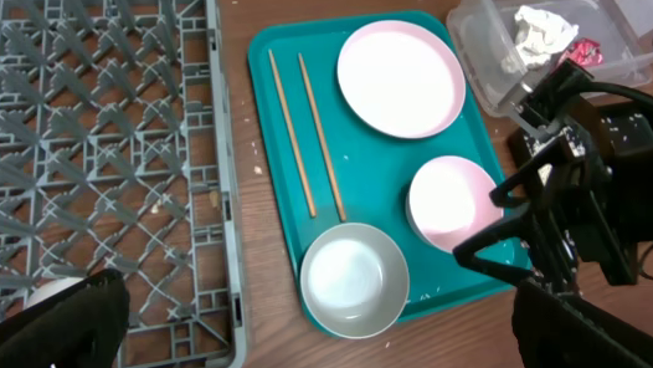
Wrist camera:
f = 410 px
**Question:** In which lateral direction, left or right, does the grey dish rack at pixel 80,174 sit relative to the gripper?
**Answer:** Left

**Question:** left or right for the small pale bowl at pixel 353,272
**Answer:** Right

**Question:** Going 20cm along the direction the fingers point: short of the grey dish rack still? Return a boolean.
**Answer:** True

**Question:** How much farther forward along the tool axis is the small pale bowl at pixel 353,272 than the fingertips (centimetres)?
**Answer:** Approx. 29.3cm

